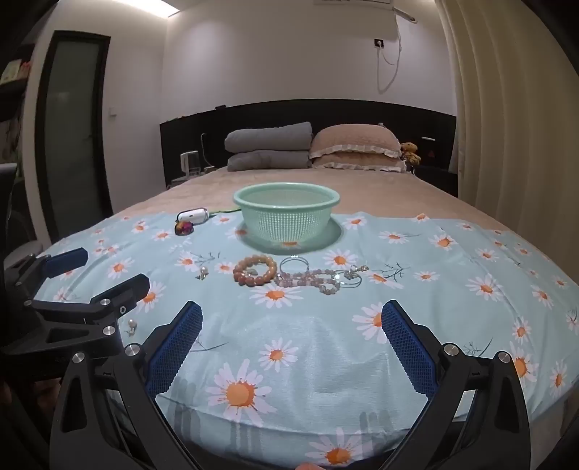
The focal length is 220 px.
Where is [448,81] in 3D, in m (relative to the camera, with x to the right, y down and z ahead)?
(1.555, -1.547, 1.309)

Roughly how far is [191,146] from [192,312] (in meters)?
2.366

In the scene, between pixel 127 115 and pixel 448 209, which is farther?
pixel 127 115

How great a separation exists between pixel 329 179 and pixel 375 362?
3.121 ft

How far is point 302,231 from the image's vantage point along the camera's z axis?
38.8cm

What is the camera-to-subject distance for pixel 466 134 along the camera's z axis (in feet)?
3.631

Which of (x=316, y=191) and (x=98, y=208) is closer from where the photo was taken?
(x=316, y=191)

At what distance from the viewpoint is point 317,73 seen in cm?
158.5

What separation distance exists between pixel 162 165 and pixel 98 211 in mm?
1006

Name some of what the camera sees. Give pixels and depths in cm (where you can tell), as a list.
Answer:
- colourful round trinket [185,228]: 46.8 cm
- mint green mesh basket [287,213]
- thin silver ring [295,261]
- curtain [507,109]
- pale purple bead bracelet [315,280]
- orange bead bracelet [255,275]

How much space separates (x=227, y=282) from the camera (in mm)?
297

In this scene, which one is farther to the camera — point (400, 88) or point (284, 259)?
point (400, 88)

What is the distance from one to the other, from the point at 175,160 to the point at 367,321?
251.1 centimetres

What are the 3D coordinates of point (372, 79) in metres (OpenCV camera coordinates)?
(0.756, -1.446, 1.508)

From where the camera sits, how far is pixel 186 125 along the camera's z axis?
1945 mm

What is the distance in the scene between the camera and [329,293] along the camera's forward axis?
27.3cm

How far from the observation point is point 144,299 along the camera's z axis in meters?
0.259

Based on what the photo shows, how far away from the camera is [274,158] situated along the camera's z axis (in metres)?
1.498
